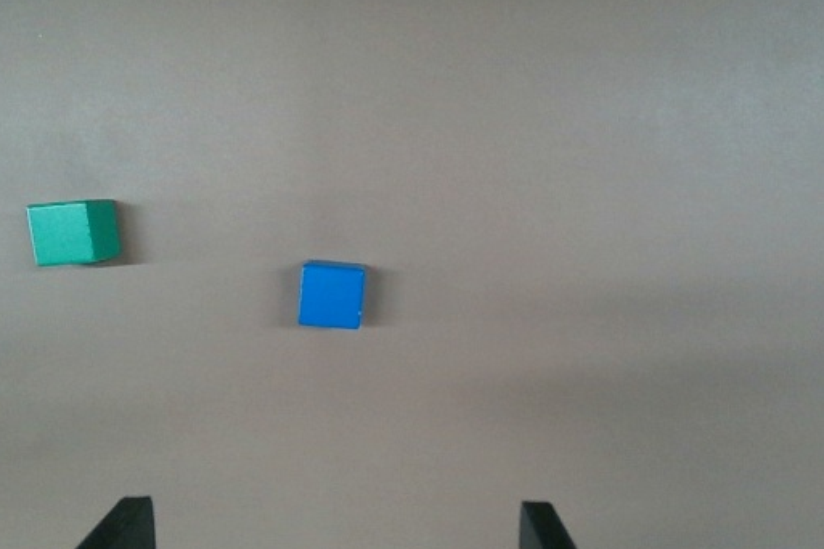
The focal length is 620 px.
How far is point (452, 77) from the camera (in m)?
0.523
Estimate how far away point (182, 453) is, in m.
0.574
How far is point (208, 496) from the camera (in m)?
0.580
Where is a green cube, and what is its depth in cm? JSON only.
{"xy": [73, 235], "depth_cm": 49.5}
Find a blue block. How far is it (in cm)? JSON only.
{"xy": [330, 296], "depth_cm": 49.8}
